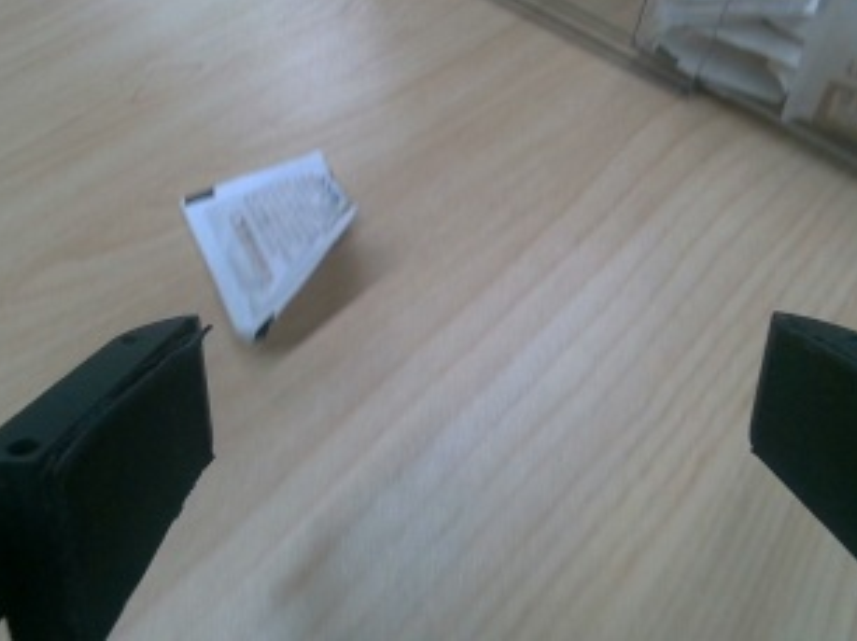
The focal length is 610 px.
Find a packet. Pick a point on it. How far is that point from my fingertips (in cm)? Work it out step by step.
Where the fingertips would meet: pixel (466, 345), depth ≈ 11.4 cm
Packet: pixel (273, 242), depth ≈ 18.3 cm
Forward = object depth - fingertip depth = 18.3 - 11.4 = 6.9 cm
Right of the fingertips ≈ -5.2 cm
Down from the fingertips ≈ -2.7 cm
Straight-line distance = √(forward² + right² + down²) = √(6.9² + (-5.2)² + (-2.7)²) = 9.1 cm
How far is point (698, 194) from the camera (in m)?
0.202
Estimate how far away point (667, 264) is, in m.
0.187
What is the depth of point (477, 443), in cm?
15.8
